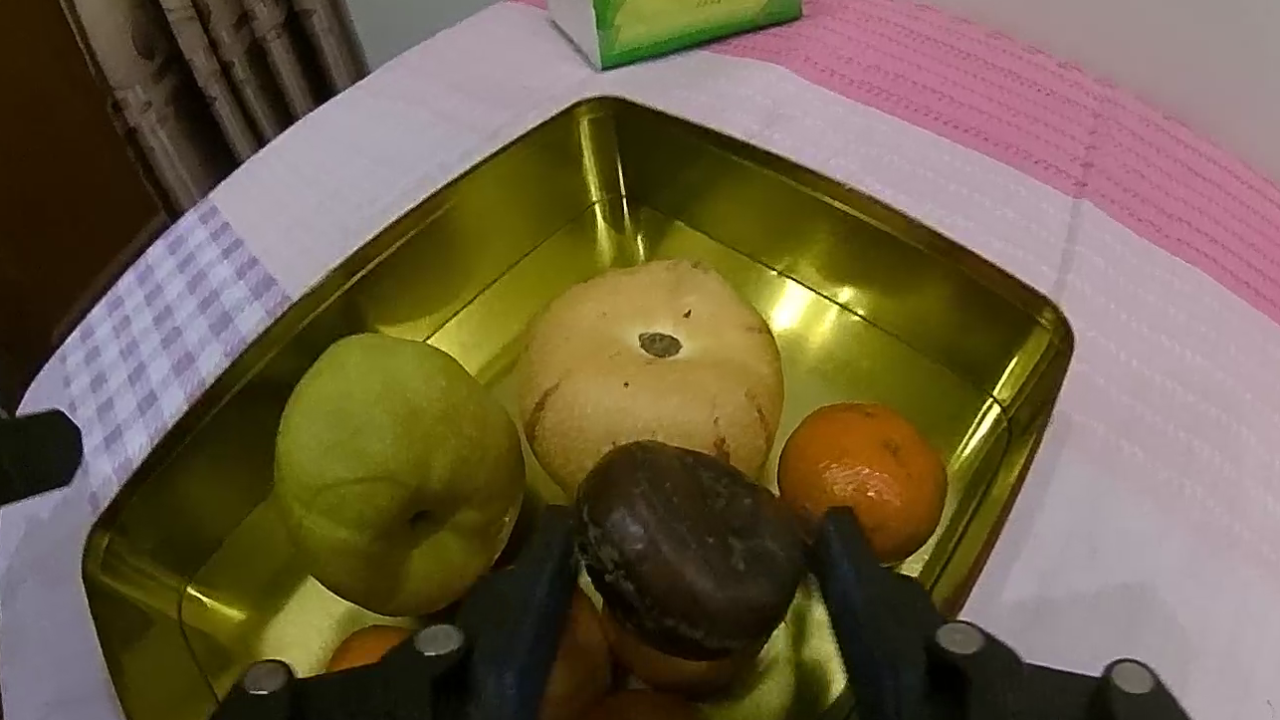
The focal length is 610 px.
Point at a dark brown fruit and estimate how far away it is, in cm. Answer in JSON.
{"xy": [691, 550], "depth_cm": 8.8}
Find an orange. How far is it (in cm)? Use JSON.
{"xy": [851, 455], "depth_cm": 13.2}
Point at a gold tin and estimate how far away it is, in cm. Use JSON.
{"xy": [879, 307], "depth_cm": 18.3}
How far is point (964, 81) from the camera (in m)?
0.286
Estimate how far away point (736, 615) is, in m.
0.086
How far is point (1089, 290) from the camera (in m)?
0.200
